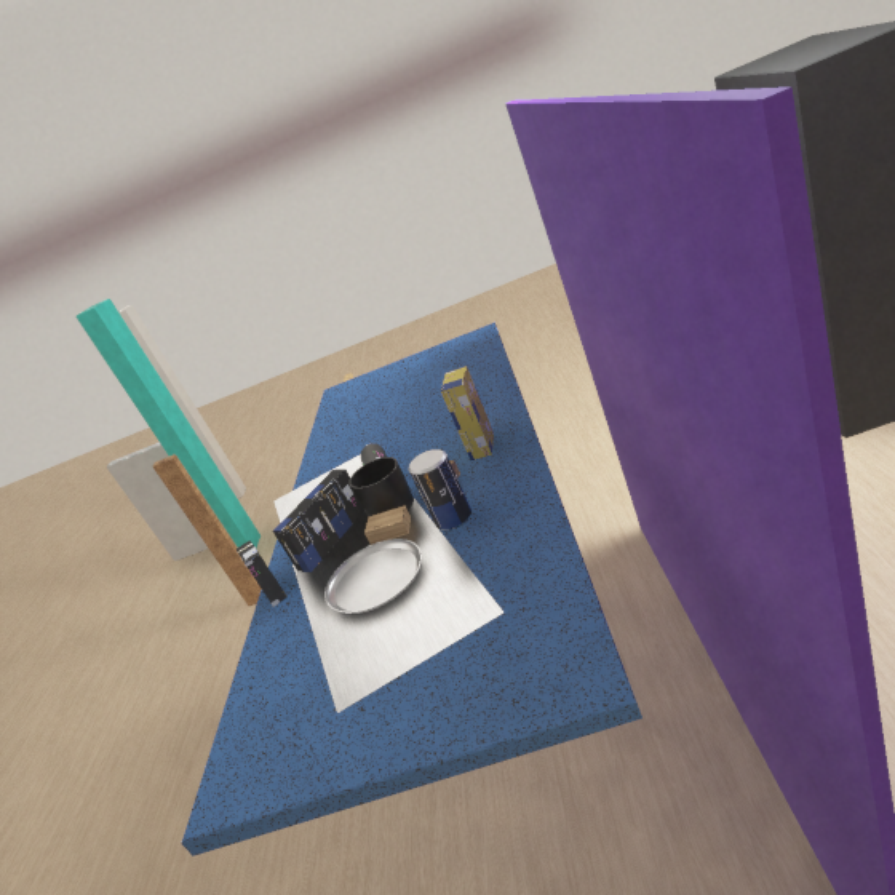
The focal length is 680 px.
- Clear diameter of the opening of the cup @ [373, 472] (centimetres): 8.9 centimetres
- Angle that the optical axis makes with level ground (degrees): 26°
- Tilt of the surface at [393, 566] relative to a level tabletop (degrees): 0°
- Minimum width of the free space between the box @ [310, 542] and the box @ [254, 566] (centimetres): 3.8 centimetres
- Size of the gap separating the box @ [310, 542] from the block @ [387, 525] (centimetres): 6.3 centimetres
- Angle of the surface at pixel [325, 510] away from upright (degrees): 0°
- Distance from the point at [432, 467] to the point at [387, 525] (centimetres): 15.6 centimetres
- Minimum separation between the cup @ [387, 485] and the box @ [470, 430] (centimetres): 12.7 centimetres
